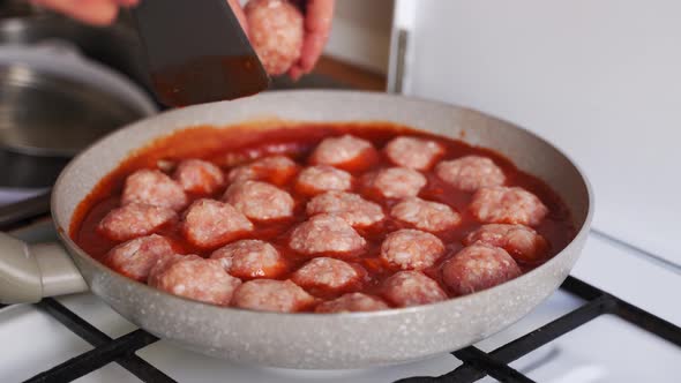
Okay, and how long is the meatball at [196, 280]? (Unit: mm) Roughly is fine. Answer in JSON.
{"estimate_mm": 41}
I want to know how far the meatball at [196, 280] is from the camera. (Unit: mm) Roughly is fine. Answer in JSON.
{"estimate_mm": 647}
